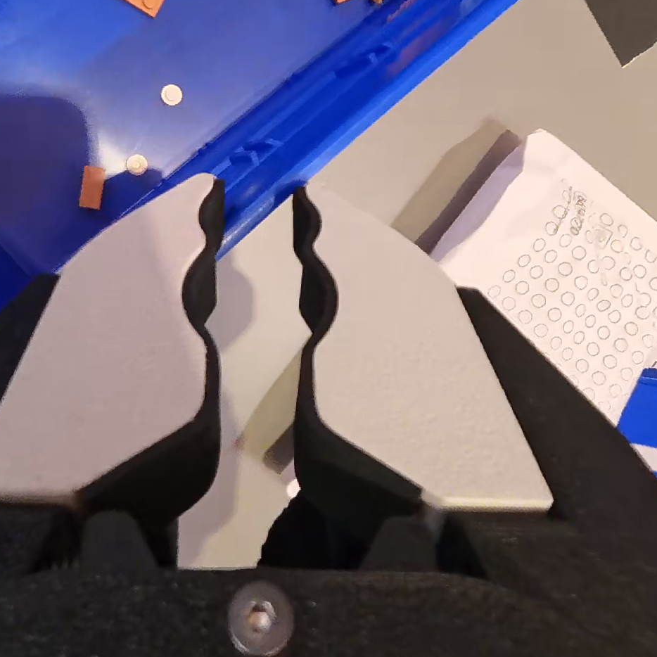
Question: Estimate depth: the spot at (364, 219). Give it in m.
Answer: 0.112

Question: in the picture how much farther away the spot at (132, 176) is than the spot at (81, 354)
Give it in m.
Answer: 0.125

Question: Depth of the spot at (545, 618) from the viewer (m)?
Answer: 0.060

Question: Not the pixel distance, the real one: how far is the spot at (545, 618) from the spot at (81, 354) (m)?
Answer: 0.061

Question: Range to the spot at (368, 5) (m)?
Answer: 0.223

